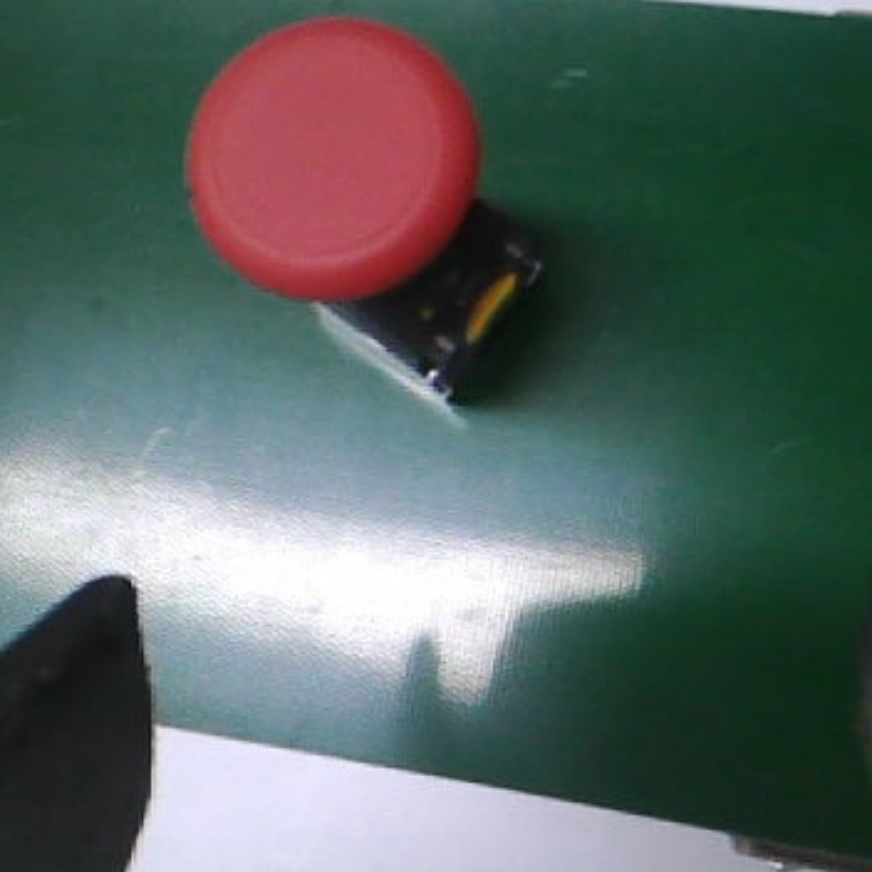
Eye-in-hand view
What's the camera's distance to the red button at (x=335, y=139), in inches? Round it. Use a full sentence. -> The red button at (x=335, y=139) appears at a camera distance of 6 inches.
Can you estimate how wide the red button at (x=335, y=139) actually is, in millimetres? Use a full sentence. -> The true width of the red button at (x=335, y=139) is 36 millimetres.
